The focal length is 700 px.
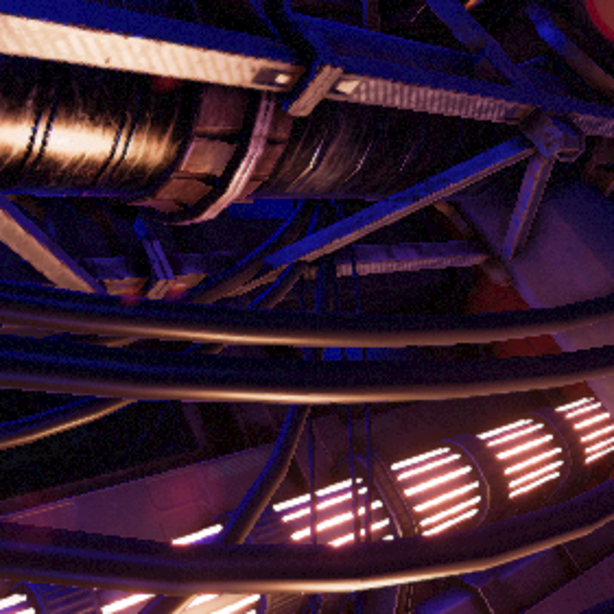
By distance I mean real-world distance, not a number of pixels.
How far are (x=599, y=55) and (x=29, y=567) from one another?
772 centimetres

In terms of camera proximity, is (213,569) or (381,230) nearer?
(213,569)

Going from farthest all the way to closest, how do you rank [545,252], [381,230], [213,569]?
[381,230] > [545,252] > [213,569]

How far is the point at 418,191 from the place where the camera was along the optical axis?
528 cm

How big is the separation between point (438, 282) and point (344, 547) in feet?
28.3

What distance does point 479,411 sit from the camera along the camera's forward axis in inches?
402

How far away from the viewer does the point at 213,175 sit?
4.19 m

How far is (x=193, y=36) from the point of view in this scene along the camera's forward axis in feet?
10.1

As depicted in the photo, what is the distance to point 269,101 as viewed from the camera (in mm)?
3910

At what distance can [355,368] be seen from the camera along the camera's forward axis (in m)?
3.29

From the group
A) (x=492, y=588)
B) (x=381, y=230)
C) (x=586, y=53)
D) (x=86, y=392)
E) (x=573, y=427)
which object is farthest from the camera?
(x=381, y=230)

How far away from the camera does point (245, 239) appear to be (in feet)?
30.7

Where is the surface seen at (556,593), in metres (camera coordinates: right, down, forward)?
(2.62, 3.06, 9.05)

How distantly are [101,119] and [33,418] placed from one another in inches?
60.0

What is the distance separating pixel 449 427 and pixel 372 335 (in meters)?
5.95

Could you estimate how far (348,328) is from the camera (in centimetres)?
385

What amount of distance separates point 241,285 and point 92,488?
9.91 feet

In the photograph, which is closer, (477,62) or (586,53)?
(477,62)

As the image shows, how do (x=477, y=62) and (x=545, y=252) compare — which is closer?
(x=477, y=62)

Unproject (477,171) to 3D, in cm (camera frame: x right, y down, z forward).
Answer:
(119, -102, 532)

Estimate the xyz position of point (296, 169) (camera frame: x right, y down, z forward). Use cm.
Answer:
(-9, -94, 469)

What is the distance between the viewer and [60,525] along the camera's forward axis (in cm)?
579

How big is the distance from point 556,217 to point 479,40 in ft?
7.57
